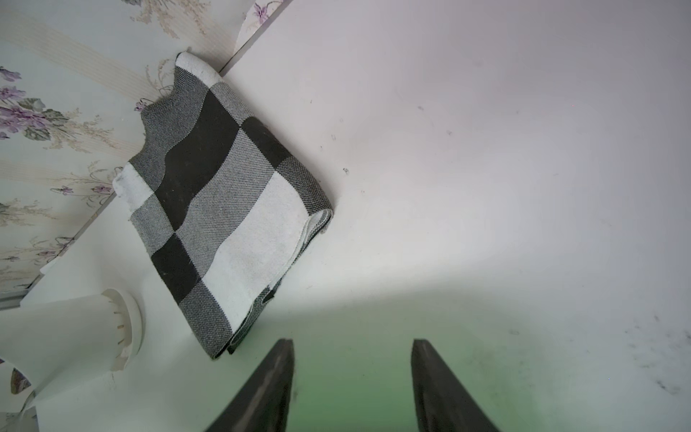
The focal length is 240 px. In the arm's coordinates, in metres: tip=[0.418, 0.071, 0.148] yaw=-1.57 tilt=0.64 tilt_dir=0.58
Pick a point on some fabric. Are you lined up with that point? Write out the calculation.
Fabric: pixel (231, 207)
Where the gripper would land if lowered vertically: (403, 284)
Offset right in the picture ≈ -0.189 m
Offset up in the picture ≈ 0.069 m
Picture right, in the arm's axes = (cos(yaw), sin(yaw)) = (cos(-1.57), sin(-1.57)) = (0.001, -1.000)
Picture up, in the arm's axes = (-sin(yaw), cos(yaw)) = (1.000, 0.001)
Move = offset right * picture right + offset up * picture up = -0.189 * (0.001, -1.000) + 0.069 * (1.000, 0.001) = (0.069, 0.189) m
Target = tip + move = (0.418, 0.071) + (0.069, 0.189) = (0.487, 0.260) m
Distance to move = sqrt(0.069^2 + 0.189^2) = 0.201 m
Lined up (within 0.02 m)? 0.201 >= 0.02, so no
